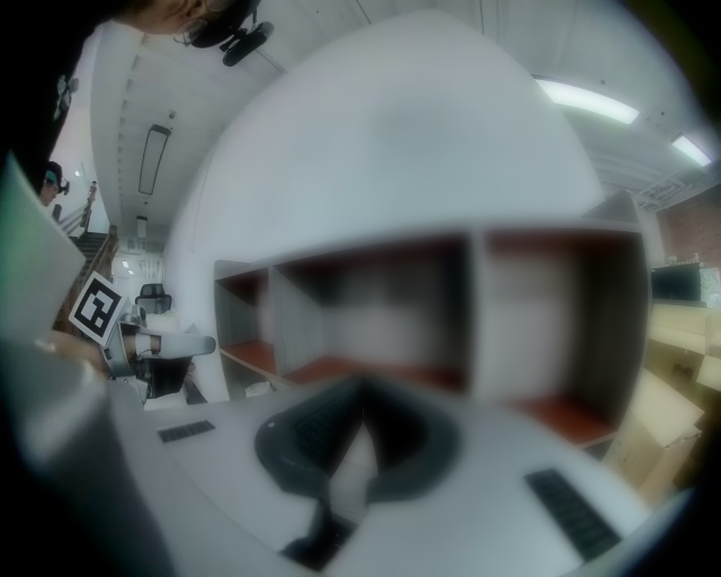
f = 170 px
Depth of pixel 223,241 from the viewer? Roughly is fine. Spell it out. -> six hundred seventy-five millimetres
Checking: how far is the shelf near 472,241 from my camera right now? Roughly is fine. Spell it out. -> one hundred forty-nine millimetres
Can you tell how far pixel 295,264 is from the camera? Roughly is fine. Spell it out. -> two hundred seventy-nine millimetres
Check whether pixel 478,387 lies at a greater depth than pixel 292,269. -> no
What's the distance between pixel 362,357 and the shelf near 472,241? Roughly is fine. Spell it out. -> two hundred ninety-seven millimetres
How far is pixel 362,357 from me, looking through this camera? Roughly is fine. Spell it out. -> three hundred forty-four millimetres
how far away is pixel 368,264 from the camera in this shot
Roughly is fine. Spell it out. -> three hundred thirty-eight millimetres
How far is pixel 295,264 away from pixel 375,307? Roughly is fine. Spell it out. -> one hundred seventy millimetres
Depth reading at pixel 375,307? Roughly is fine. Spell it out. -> three hundred thirty-four millimetres
